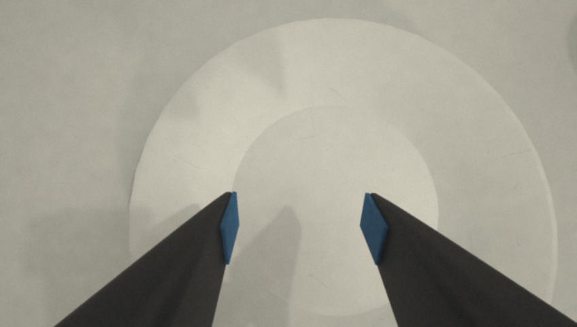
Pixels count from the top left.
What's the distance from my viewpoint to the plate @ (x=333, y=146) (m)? 0.151 m
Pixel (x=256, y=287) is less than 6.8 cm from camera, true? No
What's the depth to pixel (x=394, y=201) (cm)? 14.4 cm
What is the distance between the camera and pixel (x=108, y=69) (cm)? 16.6 cm
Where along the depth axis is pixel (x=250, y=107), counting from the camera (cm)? 15.0 cm
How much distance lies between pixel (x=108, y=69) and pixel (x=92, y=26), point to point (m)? 0.037 m
